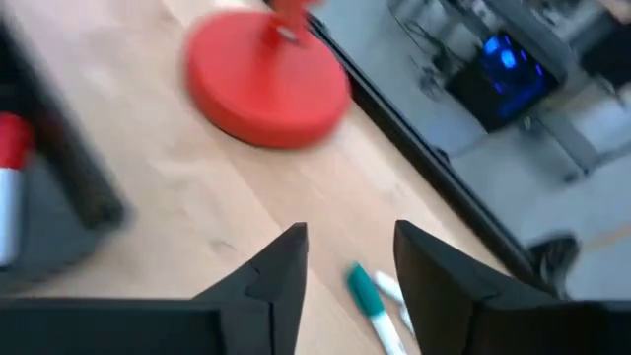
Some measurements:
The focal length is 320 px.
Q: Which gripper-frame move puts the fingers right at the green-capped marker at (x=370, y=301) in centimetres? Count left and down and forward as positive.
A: -2.7, 10.4, 8.5
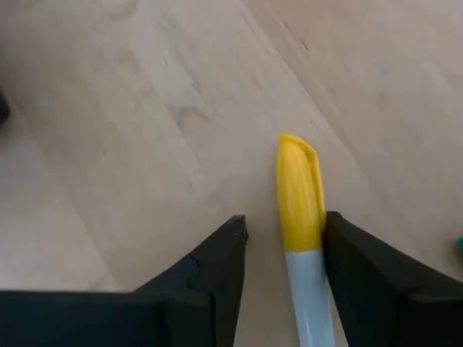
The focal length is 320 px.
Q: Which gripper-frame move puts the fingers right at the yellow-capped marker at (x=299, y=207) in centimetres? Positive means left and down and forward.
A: -0.4, -1.3, -1.0
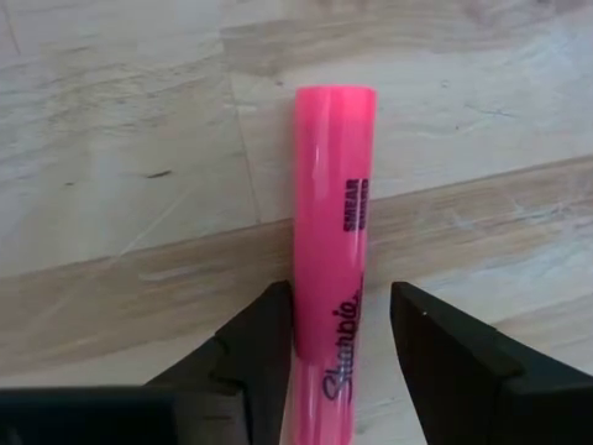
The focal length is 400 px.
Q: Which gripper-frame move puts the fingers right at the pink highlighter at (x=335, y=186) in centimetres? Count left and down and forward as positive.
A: 0.2, -3.4, -1.4
